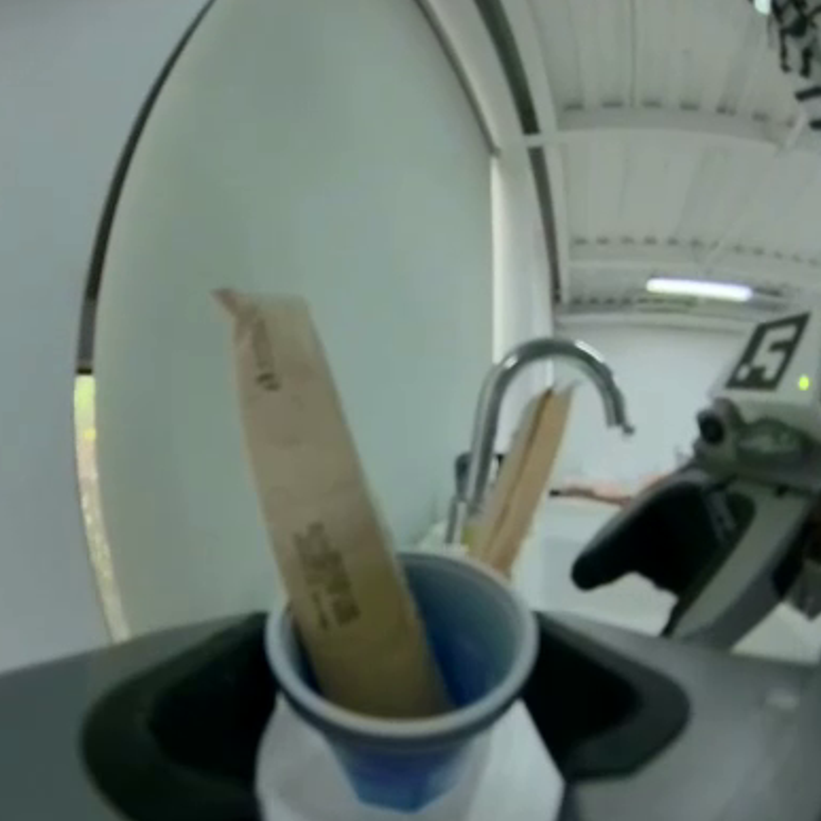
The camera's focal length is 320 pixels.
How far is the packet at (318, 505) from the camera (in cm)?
9.6
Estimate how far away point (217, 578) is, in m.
0.288
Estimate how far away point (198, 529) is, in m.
0.270
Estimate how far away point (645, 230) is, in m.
2.130
